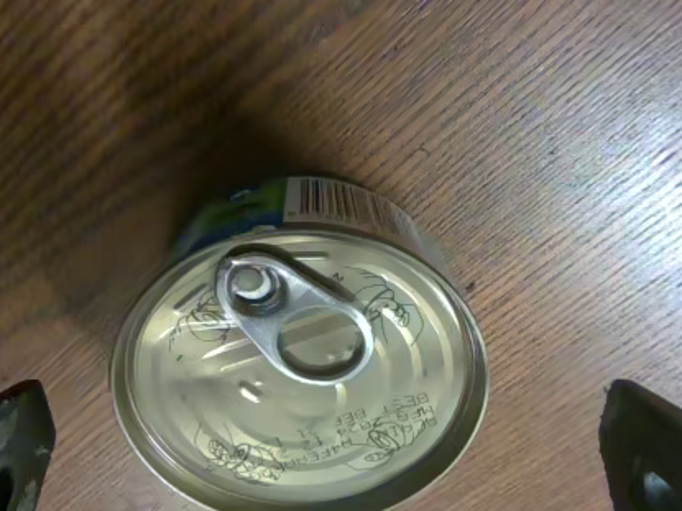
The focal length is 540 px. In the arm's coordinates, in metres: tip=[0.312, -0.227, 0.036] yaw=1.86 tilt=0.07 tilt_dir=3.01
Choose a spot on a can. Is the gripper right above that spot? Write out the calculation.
Can: pixel (299, 378)
Going straight down, the gripper lands at: (328, 360)
Offset right in the picture ~ -0.005 m
Offset up in the picture ~ -0.004 m
Picture right, in the arm's axes = (cos(yaw), sin(yaw)) = (cos(1.86), sin(1.86)) = (-0.285, 0.958)
Picture up, in the arm's axes = (-sin(yaw), cos(yaw)) = (-0.958, -0.285)
Move = offset right * picture right + offset up * picture up = -0.005 * (-0.285, 0.958) + (-0.004) * (-0.958, -0.285) = (0.005, -0.004) m
Goal = tip + move = (0.312, -0.227) + (0.005, -0.004) = (0.317, -0.231) m
Length of the move = sqrt(0.005**2 + (-0.004)**2) = 0.006 m
Lined up (within 0.02 m)? 0.006 < 0.02, so yes
